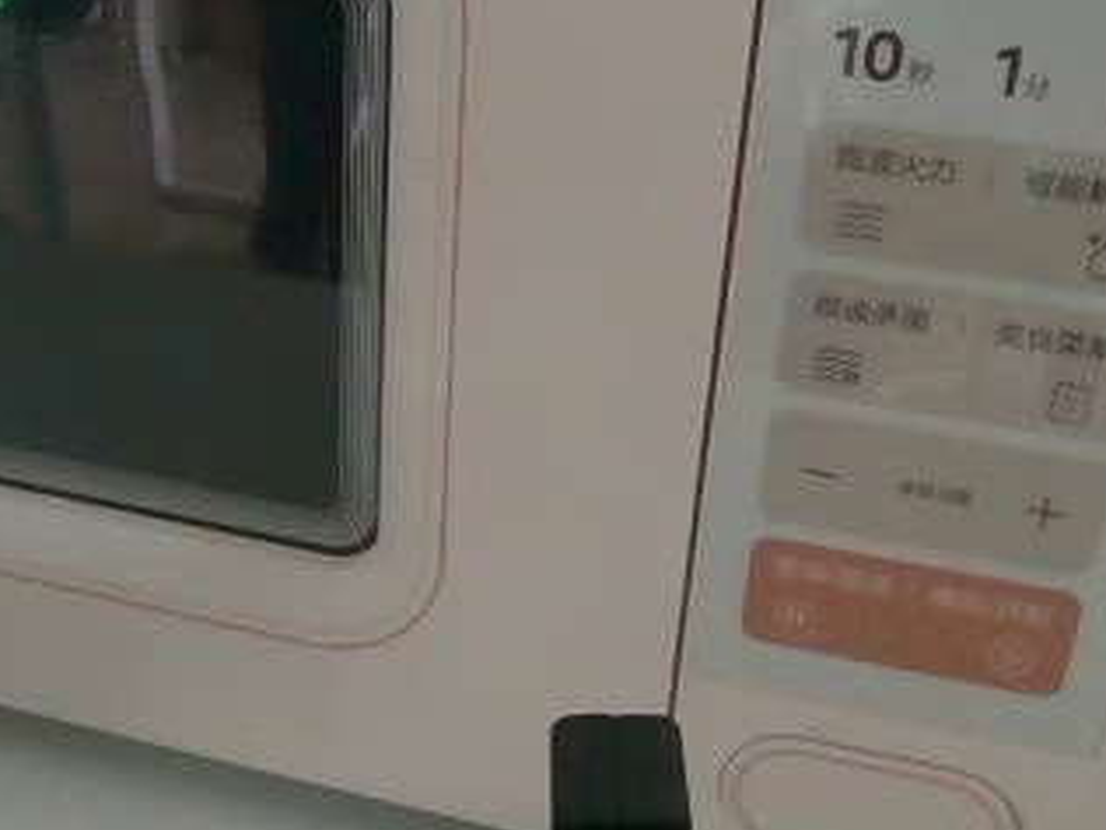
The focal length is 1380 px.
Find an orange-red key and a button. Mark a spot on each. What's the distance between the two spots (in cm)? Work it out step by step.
Orange-red key: pixel (915, 618), depth: about 25.0 cm
Button: pixel (869, 814), depth: about 26.7 cm
Gap across the image: about 4.3 cm
Depth gap = 26.7 - 25.0 = 1.7 cm
Distance = sqrt(gap across the image^2 + depth gap^2) = sqrt(4.3^2 + 1.7^2) = 4.6 cm
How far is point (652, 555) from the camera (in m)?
0.26
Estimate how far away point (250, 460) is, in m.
0.28
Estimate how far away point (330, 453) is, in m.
0.28
